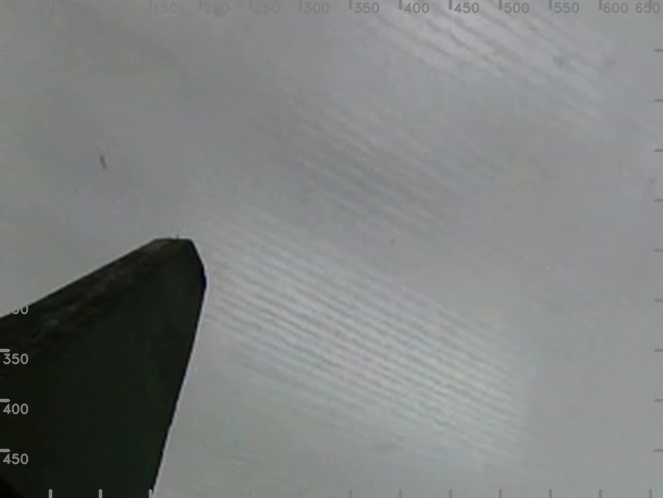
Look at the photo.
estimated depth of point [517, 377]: 33 cm
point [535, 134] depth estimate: 30 cm
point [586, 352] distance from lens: 34 cm
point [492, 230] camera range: 31 cm
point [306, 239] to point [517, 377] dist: 10 cm
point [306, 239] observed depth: 30 cm
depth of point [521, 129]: 30 cm
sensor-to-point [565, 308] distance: 33 cm
